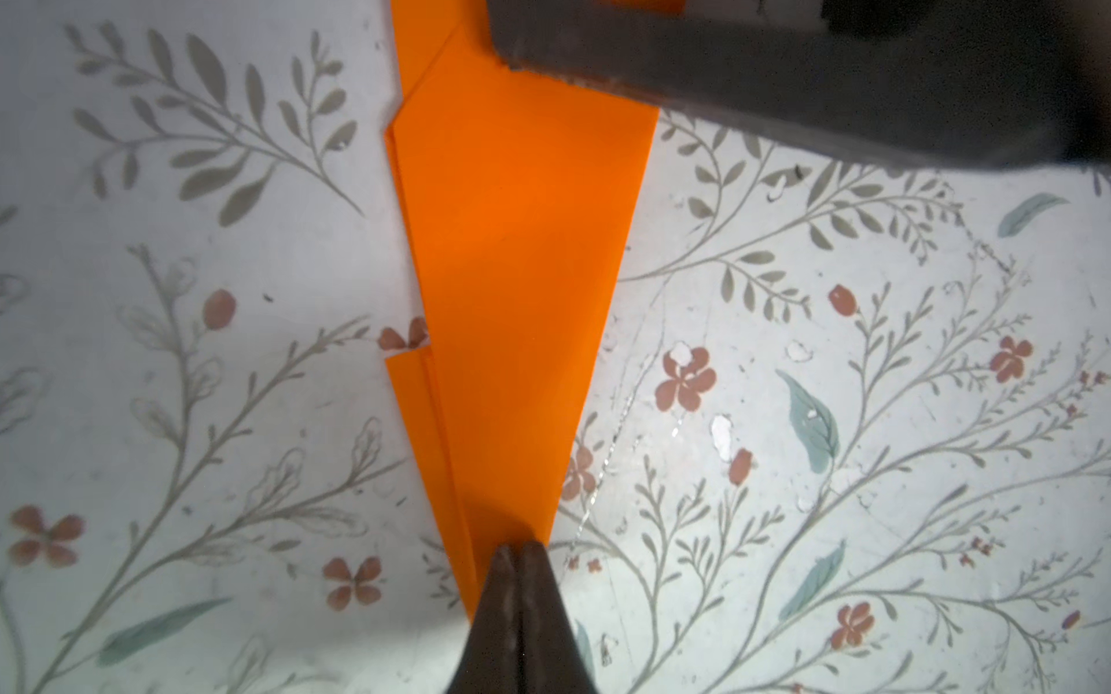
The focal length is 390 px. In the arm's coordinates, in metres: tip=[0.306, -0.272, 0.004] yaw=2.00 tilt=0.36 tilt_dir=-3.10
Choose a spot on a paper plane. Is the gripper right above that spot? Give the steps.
Paper plane: at (517, 240)
Where the gripper would land: (517, 555)
Error right in the image ~ 0.000 m
Error up in the image ~ 0.072 m
Image right, in the arm's axes = (cos(yaw), sin(yaw)) = (cos(2.00), sin(2.00)) = (-0.416, 0.909)
Image up, in the arm's axes = (-sin(yaw), cos(yaw)) = (-0.909, -0.416)
Move = error right * image right + error up * image up = 0.000 * (-0.416, 0.909) + 0.072 * (-0.909, -0.416) = (-0.065, -0.030) m
Goal = tip + move = (0.306, -0.272) + (-0.065, -0.030) = (0.241, -0.302) m
Distance to move = sqrt((-0.065)**2 + (-0.030)**2) = 0.072 m
Lined up (within 0.02 m)? 0.072 >= 0.02, so no
